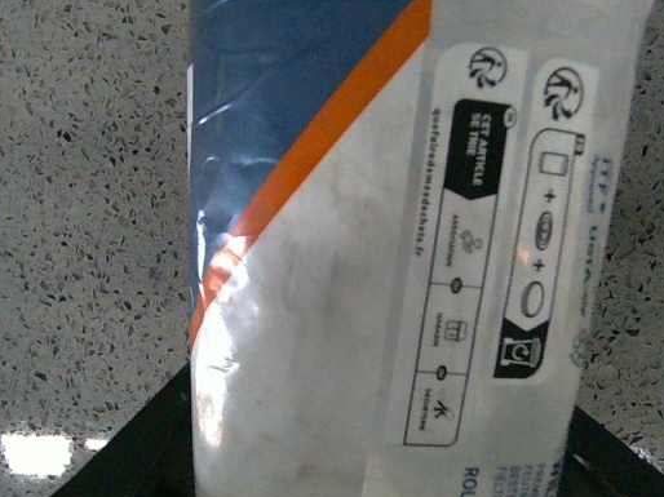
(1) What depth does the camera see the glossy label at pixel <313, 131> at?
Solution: Approx. 0.062m
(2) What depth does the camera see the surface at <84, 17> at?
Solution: Approx. 0.139m
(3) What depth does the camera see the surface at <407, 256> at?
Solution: Approx. 0.062m
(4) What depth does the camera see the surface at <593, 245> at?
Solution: Approx. 0.068m
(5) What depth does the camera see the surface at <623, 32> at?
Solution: Approx. 0.066m
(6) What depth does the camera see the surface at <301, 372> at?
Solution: Approx. 0.064m
